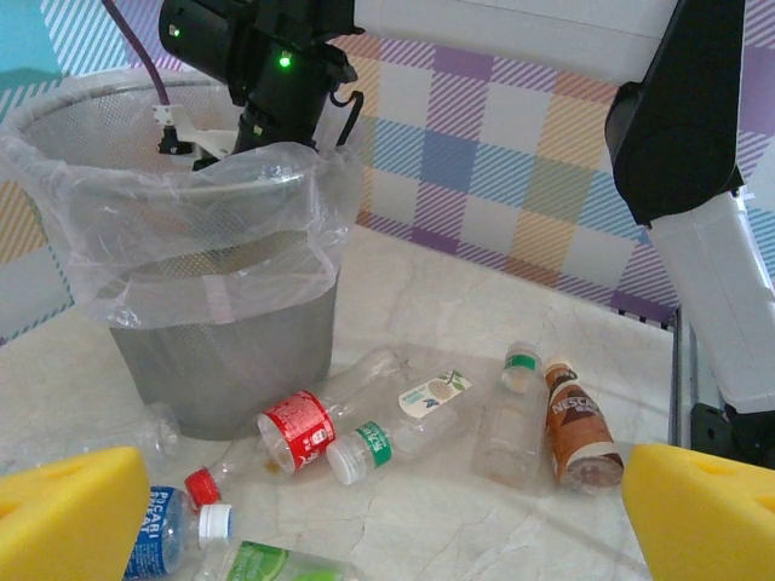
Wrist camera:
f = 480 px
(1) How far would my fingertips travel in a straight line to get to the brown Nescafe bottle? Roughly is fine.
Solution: 0.38 m
